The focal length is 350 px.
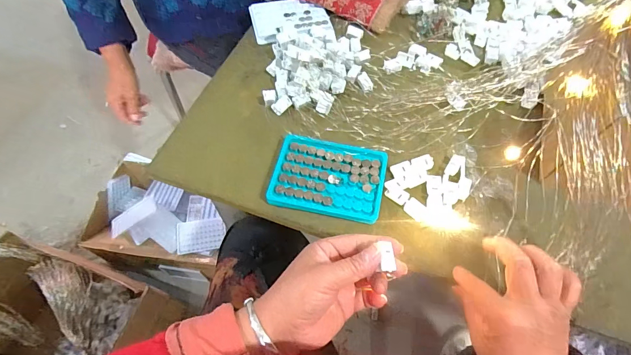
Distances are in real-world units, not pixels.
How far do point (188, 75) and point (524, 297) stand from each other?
1.052m

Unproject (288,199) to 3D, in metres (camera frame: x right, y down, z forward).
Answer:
(-0.031, 0.027, 0.424)

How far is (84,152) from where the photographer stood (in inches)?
55.70

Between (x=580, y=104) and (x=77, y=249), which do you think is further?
(x=77, y=249)

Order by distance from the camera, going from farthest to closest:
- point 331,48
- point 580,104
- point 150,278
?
point 150,278
point 331,48
point 580,104

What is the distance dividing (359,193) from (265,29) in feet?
1.136

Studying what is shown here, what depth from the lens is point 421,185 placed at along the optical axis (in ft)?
1.453

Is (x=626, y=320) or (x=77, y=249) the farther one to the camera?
(x=77, y=249)

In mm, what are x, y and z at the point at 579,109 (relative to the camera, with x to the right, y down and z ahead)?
(267, -68, 349)

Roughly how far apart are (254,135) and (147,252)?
2.330 ft

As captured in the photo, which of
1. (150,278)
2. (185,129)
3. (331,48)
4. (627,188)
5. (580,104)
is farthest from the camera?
(150,278)

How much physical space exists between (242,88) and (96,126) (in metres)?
1.189

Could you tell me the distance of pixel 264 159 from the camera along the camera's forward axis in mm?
473

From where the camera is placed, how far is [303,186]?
42.6cm

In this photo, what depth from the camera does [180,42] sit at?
84.0 centimetres

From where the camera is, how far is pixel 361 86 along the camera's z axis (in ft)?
1.736

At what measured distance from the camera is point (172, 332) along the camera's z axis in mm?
306

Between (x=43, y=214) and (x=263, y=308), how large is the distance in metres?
1.367

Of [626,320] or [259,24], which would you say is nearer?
[626,320]

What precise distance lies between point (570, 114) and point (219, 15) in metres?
0.717

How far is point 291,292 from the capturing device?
0.304 meters

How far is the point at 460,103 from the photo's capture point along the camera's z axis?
43.2cm

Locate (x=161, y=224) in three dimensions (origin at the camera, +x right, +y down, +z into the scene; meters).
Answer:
(-0.443, 0.137, 1.041)
